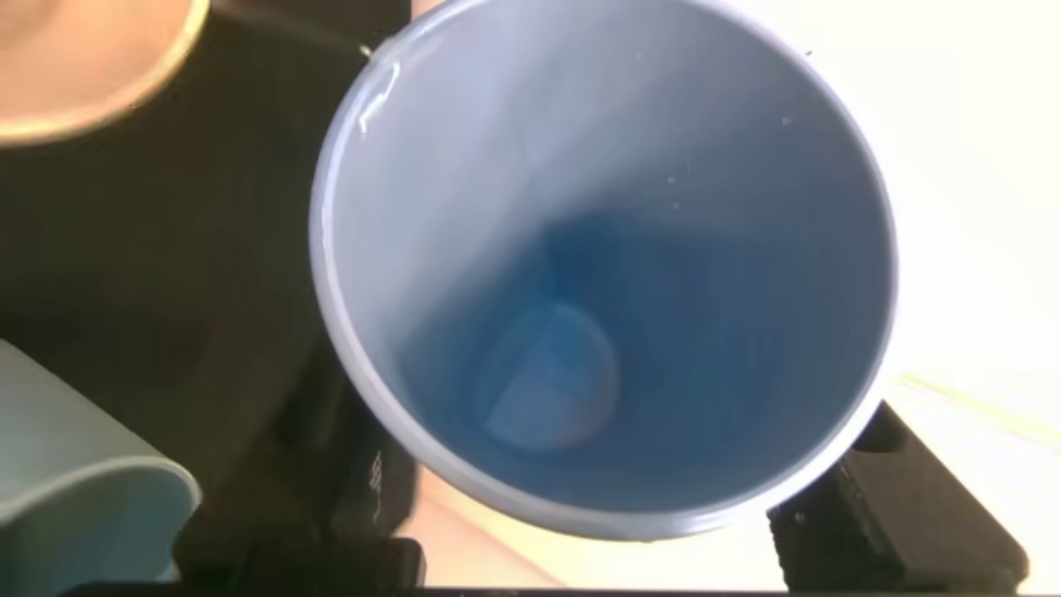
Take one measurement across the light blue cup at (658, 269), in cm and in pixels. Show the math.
Real size ~ 7.8 cm
Opposite edges: (314, 269), (894, 269)
Apparent size = 894 - 314 = 580 px
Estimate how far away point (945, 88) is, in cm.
35.4
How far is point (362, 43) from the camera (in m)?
0.282
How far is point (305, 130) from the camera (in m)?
0.273
